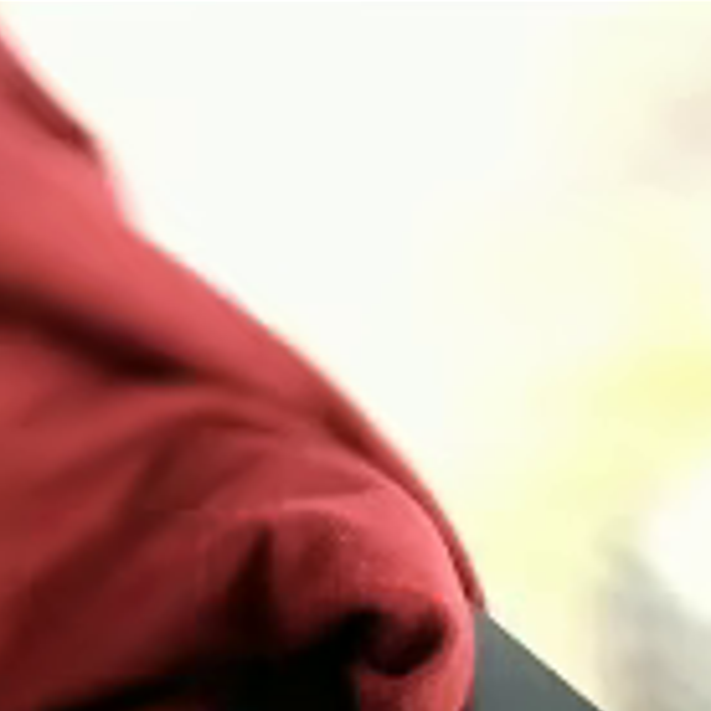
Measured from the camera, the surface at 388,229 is 35 cm away.
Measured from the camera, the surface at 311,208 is 34 cm away.
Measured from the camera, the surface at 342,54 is 34 cm away.
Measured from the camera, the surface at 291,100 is 33 cm away.
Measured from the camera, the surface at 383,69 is 35 cm away.
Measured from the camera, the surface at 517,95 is 38 cm away.
